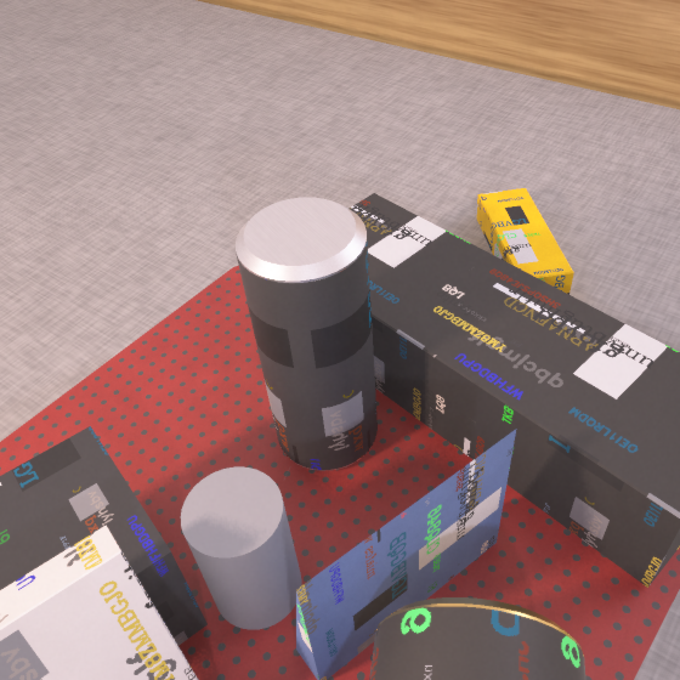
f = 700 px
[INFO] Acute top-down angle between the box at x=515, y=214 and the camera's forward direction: 3 deg
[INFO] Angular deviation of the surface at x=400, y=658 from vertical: 45 deg
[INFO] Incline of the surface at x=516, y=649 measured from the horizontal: 15 deg
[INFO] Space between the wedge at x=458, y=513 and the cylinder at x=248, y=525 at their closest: 0.014 m
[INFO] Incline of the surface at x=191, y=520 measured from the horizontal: 0 deg
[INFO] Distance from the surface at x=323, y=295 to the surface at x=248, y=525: 0.092 m
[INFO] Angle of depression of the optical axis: 45 deg
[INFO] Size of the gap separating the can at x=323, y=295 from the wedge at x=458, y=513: 0.056 m
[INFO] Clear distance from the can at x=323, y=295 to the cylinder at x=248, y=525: 0.043 m
